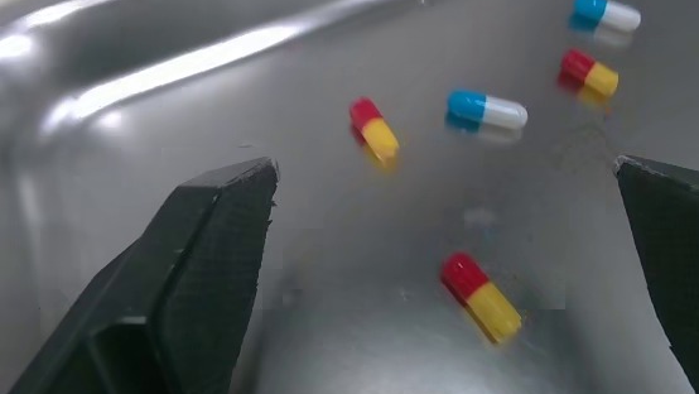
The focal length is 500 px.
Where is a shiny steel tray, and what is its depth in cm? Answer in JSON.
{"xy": [158, 73], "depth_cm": 14.7}
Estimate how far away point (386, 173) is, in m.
0.13
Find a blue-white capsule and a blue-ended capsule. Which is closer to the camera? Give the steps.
Blue-white capsule: at (596, 8), depth ≈ 17.4 cm
Blue-ended capsule: at (477, 107), depth ≈ 14.3 cm
Depths: 14.3 < 17.4
Closer: blue-ended capsule
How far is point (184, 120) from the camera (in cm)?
13.9
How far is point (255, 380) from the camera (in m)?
0.10
